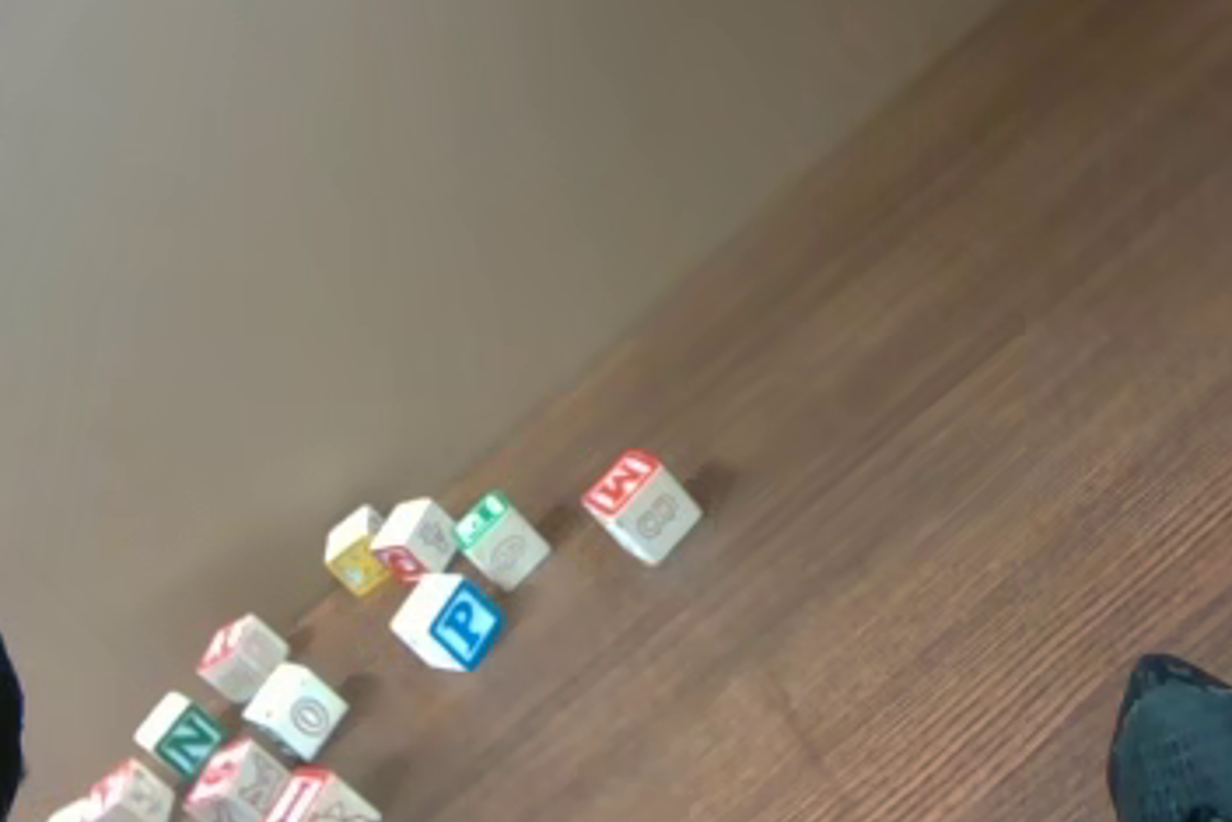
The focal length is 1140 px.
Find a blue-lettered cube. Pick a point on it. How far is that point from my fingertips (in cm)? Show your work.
Where the fingertips would meet: pixel (564, 707), depth ≈ 9.5 cm
Blue-lettered cube: pixel (449, 613), depth ≈ 49.0 cm
Forward = object depth - fingertip depth = 49.0 - 9.5 = 39.5 cm
Right of the fingertips ≈ -5.0 cm
Down from the fingertips ≈ 10.5 cm
Total distance = sqrt(forward^2 + right^2 + down^2) = sqrt(39.5^2 + (-5.0)^2 + 10.5^2) = 41.2 cm
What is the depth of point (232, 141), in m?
0.576
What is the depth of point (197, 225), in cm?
58.1
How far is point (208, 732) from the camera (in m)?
0.576
